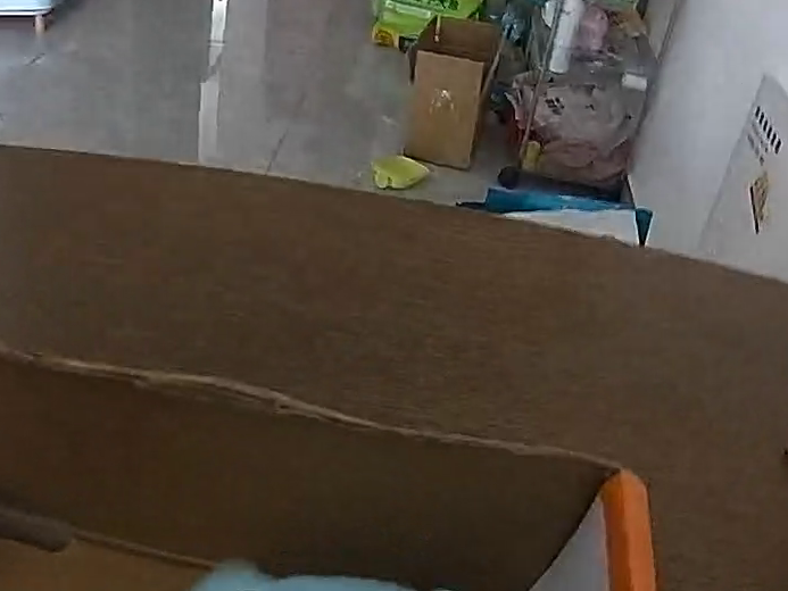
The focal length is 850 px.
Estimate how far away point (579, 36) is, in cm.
167.4
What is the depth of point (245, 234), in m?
0.337
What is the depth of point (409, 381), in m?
0.294
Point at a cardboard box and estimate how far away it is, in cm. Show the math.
Pixel: (463, 63)
Endpoints: (411, 80), (484, 99)
Apparent size = √((484 - 411)² + (99 - 80)²) = 75 px
Real size ≈ 16.9 cm
Distance = focal length · real size / apparent size = 850 · 16.9 / 75 = 191.5 cm
